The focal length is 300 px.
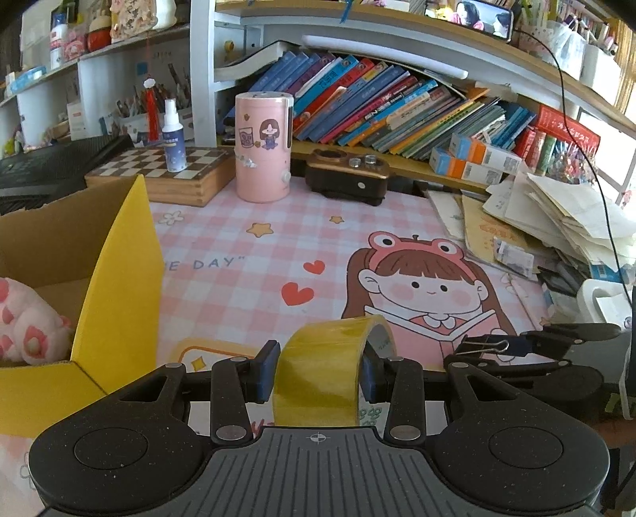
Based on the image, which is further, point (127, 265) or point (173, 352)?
point (173, 352)

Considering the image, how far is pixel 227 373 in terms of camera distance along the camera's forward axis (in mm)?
89

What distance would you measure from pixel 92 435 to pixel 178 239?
13.83 inches

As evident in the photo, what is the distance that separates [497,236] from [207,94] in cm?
55.9

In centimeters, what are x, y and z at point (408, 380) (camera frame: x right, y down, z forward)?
(2.7, 3.3, 8.4)

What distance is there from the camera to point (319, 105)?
1.685 ft

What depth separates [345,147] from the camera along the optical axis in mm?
561

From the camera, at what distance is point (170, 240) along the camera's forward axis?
1.173 feet

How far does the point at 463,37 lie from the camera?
13.38 inches

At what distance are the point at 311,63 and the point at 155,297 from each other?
1.609 feet

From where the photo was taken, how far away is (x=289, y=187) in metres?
0.487

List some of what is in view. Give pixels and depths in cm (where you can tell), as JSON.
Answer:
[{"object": "white roll", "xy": [596, 302]}, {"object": "chessboard box", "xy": [163, 172], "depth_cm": 41.1}, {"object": "pink desk mat", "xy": [247, 275], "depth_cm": 32.3}, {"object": "pink plush toy", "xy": [24, 322]}, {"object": "pink humidifier", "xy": [262, 147], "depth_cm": 38.1}, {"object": "spray bottle", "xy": [174, 137], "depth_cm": 37.3}]

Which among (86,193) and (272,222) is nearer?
(86,193)

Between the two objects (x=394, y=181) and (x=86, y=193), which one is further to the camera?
(x=394, y=181)

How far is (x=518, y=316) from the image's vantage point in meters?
0.307

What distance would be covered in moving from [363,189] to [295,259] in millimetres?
182

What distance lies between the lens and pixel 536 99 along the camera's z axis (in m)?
0.491

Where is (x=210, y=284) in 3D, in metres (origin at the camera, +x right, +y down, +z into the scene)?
(-0.119, 0.011, 0.306)
